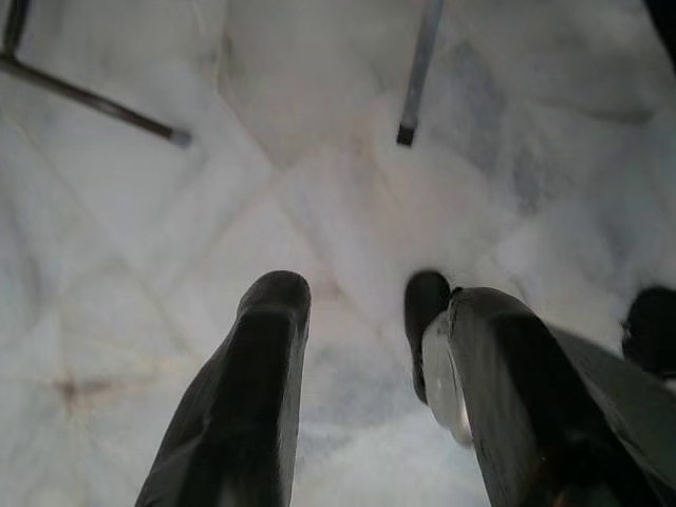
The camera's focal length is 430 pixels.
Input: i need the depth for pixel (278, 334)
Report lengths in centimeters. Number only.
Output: 7.0
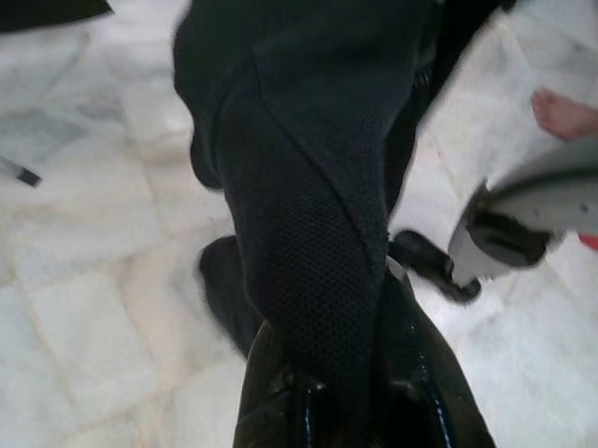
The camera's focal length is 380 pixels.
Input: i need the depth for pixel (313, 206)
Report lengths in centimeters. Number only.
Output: 6.5
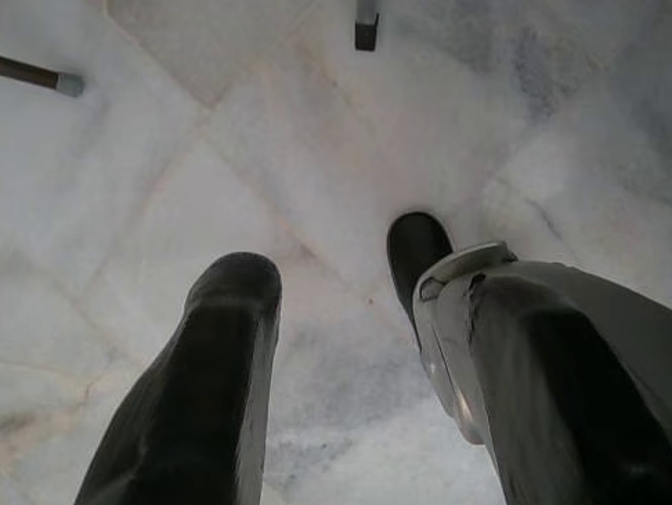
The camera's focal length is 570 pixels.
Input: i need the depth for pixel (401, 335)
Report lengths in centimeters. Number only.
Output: 65.6
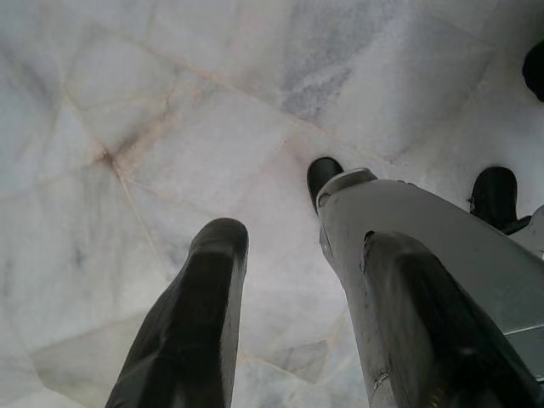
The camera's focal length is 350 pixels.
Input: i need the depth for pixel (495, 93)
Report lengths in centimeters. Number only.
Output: 59.5
